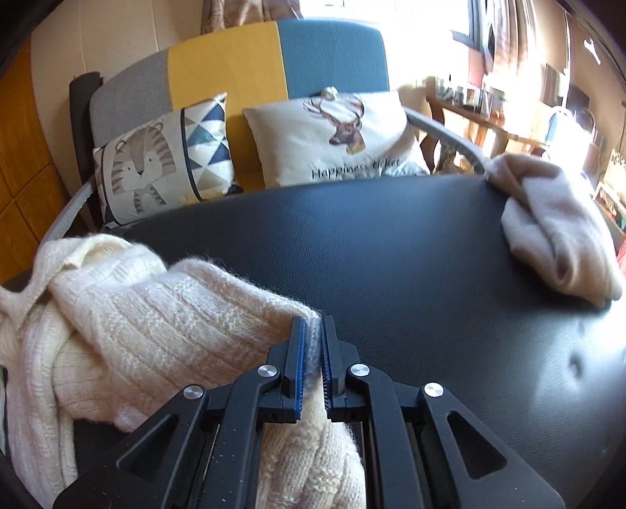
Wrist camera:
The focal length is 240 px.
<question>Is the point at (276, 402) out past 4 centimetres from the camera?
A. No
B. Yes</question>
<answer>B</answer>
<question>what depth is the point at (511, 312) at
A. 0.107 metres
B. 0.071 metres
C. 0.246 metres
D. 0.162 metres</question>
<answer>D</answer>
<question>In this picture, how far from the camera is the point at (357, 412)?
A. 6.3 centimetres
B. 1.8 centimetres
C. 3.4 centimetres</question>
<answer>A</answer>
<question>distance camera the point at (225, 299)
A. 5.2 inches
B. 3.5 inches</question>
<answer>A</answer>
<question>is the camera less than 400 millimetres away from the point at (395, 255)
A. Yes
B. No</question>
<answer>A</answer>
